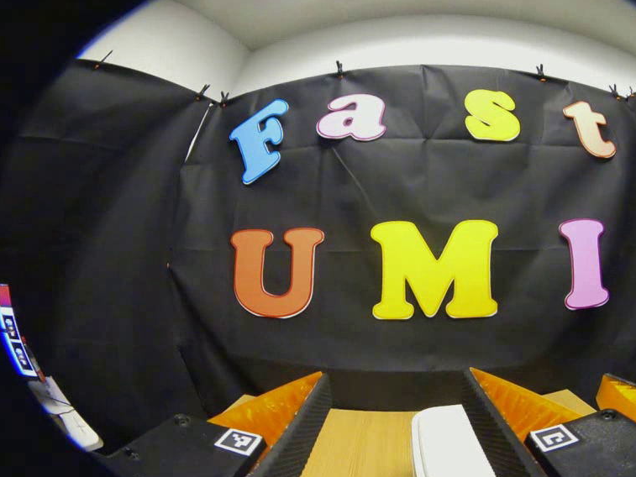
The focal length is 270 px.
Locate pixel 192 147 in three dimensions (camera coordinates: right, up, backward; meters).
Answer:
(-0.493, 0.382, -0.881)

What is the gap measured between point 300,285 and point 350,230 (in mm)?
216

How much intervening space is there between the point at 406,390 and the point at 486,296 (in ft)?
1.238

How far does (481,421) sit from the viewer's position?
0.241 feet

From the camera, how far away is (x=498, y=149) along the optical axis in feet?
2.029

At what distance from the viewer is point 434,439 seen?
22.0cm

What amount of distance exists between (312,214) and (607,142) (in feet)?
3.190

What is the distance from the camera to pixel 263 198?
78.8cm

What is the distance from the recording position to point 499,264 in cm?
58.3

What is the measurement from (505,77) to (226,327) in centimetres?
135.8

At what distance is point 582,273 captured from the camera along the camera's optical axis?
1.459 feet

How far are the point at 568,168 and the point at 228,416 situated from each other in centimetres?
91.1

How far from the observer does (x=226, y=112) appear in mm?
894

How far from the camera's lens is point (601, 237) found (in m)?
0.421

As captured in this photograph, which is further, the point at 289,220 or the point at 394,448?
the point at 289,220

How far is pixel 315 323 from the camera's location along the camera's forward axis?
0.699 metres

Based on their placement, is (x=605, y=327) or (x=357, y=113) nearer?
(x=605, y=327)

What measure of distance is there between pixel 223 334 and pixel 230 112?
2.838ft

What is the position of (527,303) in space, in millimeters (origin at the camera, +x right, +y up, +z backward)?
(547, -194, -535)

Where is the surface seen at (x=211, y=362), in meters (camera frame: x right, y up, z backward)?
(-0.395, -0.445, -0.777)
